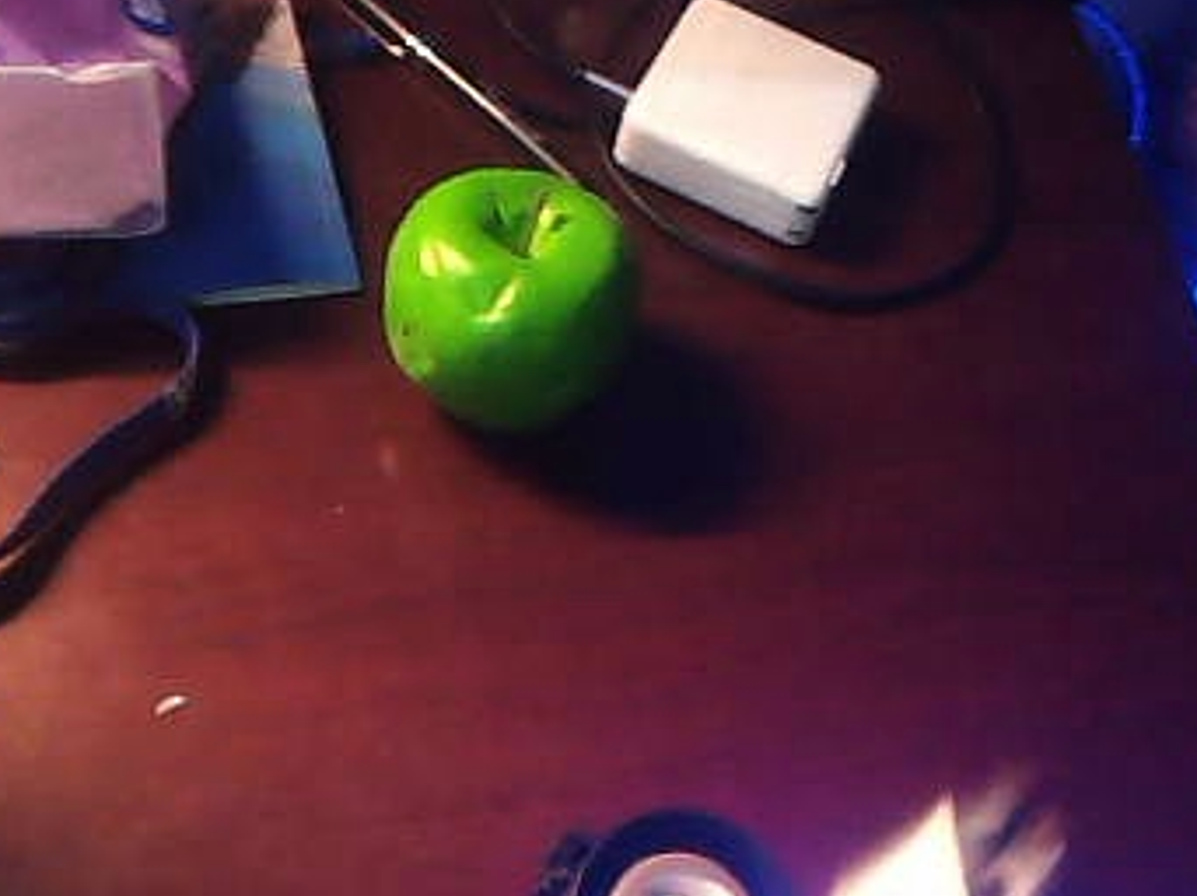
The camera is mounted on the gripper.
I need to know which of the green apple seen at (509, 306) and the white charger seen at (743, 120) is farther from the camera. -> the white charger
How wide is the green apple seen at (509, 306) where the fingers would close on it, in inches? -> approximately 3.0 inches
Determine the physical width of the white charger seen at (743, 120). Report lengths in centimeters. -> approximately 7.9 centimeters
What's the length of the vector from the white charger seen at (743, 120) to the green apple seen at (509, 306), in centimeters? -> approximately 15.7 centimeters
